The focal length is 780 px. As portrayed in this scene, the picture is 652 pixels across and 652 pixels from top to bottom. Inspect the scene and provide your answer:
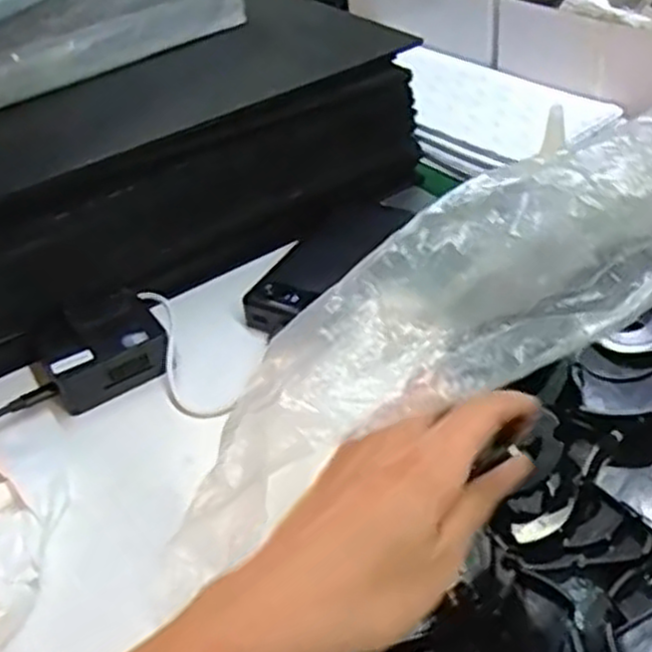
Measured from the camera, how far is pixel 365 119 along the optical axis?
0.621 m

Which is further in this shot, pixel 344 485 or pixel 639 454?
pixel 639 454

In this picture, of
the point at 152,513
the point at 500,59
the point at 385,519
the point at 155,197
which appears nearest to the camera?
the point at 385,519

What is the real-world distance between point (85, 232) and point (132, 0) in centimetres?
21.6

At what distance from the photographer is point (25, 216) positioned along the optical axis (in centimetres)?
49.6

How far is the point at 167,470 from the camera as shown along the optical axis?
492 millimetres

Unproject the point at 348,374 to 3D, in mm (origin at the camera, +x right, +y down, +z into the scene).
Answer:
(10, 20, 337)

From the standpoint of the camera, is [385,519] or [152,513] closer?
[385,519]

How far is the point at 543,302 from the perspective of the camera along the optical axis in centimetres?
34.6

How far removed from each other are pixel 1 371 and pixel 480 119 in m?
0.477

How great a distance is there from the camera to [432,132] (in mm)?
694

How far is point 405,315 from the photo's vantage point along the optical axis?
1.129 ft

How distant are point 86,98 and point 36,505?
33.1 cm

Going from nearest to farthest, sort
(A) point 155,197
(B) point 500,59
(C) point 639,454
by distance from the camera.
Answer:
(C) point 639,454 → (A) point 155,197 → (B) point 500,59

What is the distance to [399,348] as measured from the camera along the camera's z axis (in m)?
0.343

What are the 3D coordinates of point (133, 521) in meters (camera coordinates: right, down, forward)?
(-0.116, 0.117, 0.480)

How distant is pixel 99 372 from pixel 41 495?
91mm

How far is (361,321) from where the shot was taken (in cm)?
34.1

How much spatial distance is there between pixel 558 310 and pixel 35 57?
0.450 m

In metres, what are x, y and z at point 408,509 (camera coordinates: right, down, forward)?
(0.031, 0.067, 0.294)

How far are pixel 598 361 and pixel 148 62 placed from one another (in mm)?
439

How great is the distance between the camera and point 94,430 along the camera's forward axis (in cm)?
50.9

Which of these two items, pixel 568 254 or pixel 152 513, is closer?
pixel 568 254
